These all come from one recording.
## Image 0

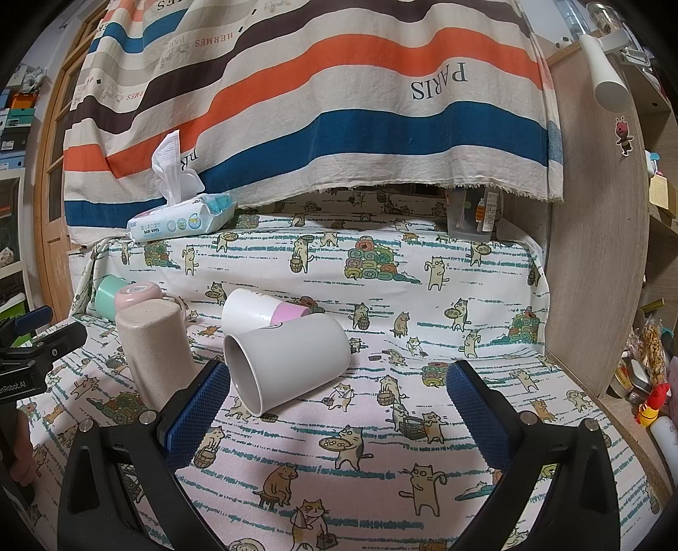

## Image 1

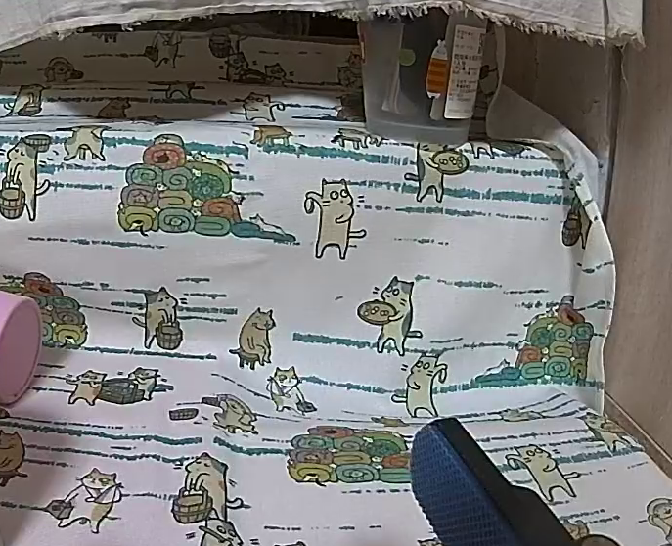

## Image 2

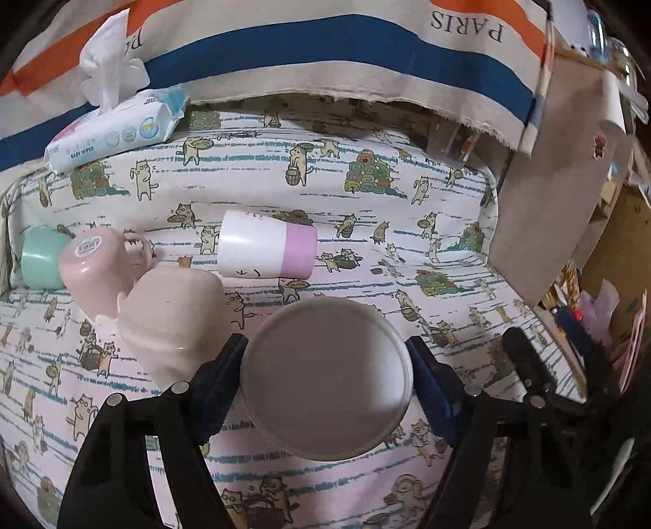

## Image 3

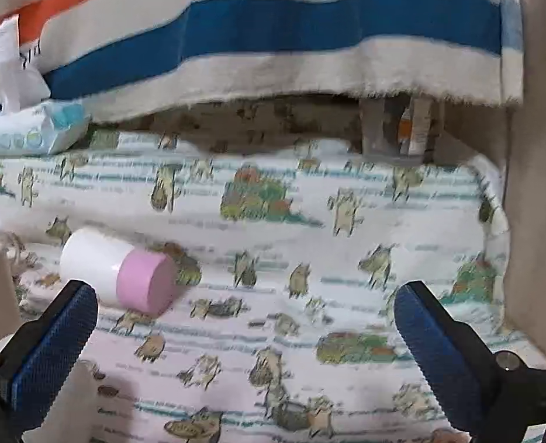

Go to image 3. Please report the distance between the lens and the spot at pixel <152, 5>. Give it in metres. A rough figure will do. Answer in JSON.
{"value_m": 0.36}
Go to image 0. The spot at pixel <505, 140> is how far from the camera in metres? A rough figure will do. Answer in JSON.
{"value_m": 0.25}
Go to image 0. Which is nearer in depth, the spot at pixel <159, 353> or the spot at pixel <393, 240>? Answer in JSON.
{"value": "spot at pixel <159, 353>"}
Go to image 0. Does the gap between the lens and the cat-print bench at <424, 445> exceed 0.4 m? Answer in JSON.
{"value": false}
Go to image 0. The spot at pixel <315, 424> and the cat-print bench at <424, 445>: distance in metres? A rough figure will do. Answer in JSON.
{"value_m": 0.10}
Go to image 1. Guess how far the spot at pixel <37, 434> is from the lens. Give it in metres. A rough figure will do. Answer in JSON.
{"value_m": 0.28}
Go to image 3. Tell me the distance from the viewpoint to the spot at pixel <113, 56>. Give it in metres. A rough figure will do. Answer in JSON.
{"value_m": 0.40}
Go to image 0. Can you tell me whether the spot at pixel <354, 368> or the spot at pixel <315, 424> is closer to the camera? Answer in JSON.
{"value": "spot at pixel <315, 424>"}
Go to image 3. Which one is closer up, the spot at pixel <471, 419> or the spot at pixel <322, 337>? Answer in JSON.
{"value": "spot at pixel <471, 419>"}
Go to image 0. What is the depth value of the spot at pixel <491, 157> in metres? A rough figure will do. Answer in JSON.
{"value_m": 0.26}
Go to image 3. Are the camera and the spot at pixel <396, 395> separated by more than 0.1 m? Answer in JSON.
{"value": true}
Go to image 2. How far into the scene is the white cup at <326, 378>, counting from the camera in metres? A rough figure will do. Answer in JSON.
{"value_m": 0.09}
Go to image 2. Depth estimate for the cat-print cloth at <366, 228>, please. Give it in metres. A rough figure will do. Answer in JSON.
{"value_m": 0.39}
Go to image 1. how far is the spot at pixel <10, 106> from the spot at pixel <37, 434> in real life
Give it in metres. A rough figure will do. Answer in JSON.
{"value_m": 0.27}
